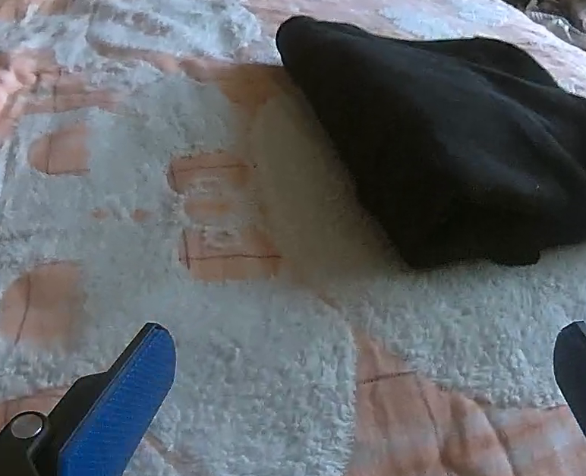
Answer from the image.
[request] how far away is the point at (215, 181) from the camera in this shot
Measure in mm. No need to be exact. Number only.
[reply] 260
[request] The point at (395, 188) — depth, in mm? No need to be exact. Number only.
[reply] 213
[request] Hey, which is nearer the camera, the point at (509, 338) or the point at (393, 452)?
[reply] point at (393, 452)
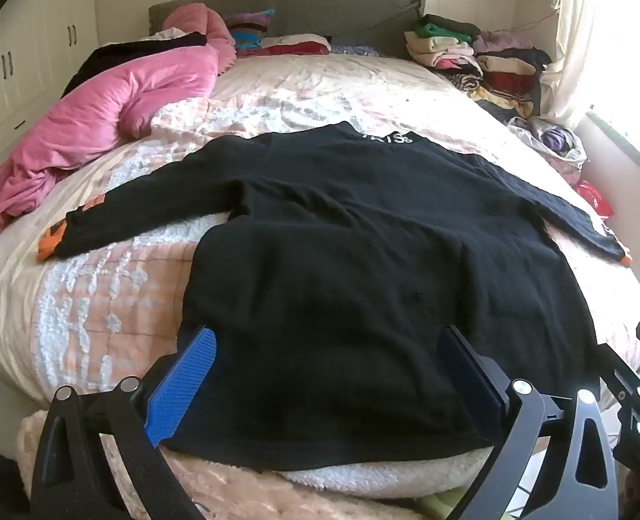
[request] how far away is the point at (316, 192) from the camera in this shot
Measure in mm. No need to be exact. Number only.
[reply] 285
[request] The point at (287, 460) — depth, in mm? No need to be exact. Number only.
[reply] 142
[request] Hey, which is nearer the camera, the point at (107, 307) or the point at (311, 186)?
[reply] point at (107, 307)
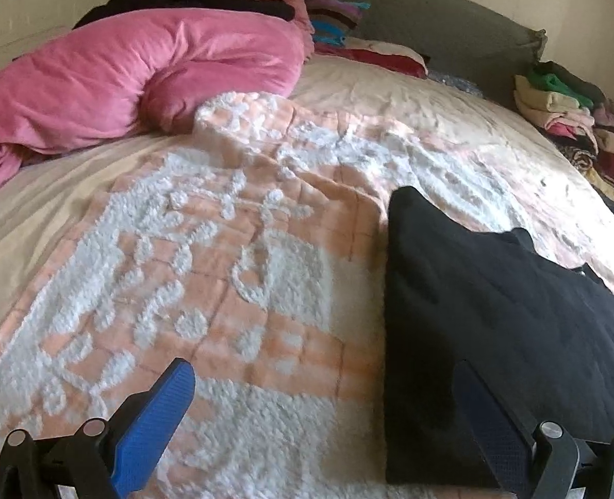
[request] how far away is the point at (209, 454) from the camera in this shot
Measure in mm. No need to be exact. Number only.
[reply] 120
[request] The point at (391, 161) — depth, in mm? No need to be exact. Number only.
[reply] 396
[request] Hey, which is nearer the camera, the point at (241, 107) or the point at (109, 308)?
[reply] point at (109, 308)
